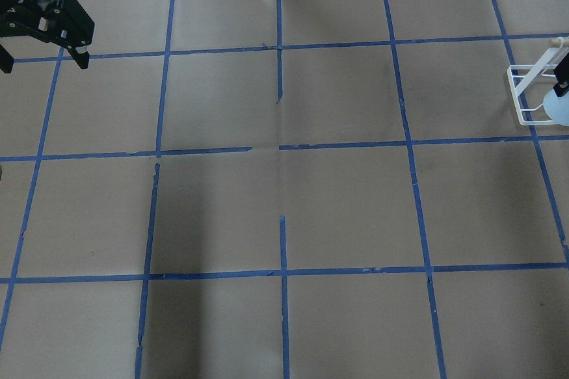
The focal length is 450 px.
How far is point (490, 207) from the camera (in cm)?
81.2
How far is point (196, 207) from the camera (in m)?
0.842
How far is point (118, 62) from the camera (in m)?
0.990
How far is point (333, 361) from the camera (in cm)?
72.1
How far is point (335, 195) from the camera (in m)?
0.835
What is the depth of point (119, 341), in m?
0.750
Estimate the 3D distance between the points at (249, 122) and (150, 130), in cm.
20.0
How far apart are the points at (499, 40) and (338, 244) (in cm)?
55.7
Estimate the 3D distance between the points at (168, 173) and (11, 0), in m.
0.491
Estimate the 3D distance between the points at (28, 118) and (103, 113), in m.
0.158
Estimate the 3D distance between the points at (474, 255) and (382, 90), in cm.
35.9
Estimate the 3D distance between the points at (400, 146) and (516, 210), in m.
0.230
